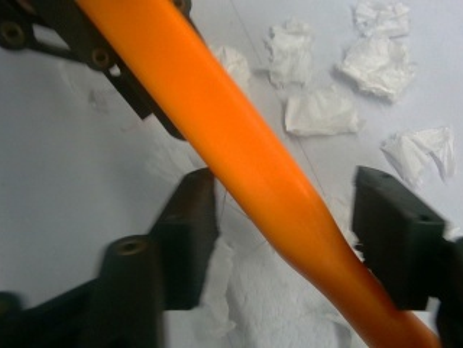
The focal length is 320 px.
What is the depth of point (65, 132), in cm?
19.3
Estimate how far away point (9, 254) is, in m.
0.170
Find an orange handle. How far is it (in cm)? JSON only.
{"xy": [158, 45], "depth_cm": 7.0}
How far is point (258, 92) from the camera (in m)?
0.226
